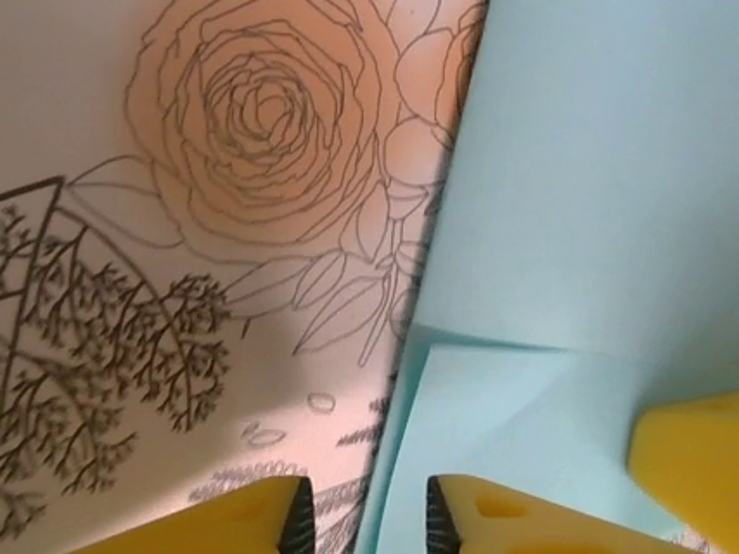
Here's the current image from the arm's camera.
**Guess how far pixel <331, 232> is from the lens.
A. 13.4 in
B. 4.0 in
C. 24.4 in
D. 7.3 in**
B. 4.0 in

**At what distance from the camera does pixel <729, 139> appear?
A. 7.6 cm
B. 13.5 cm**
B. 13.5 cm

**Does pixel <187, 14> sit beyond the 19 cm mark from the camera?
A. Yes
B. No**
B. No

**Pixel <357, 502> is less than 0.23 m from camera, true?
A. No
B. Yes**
B. Yes

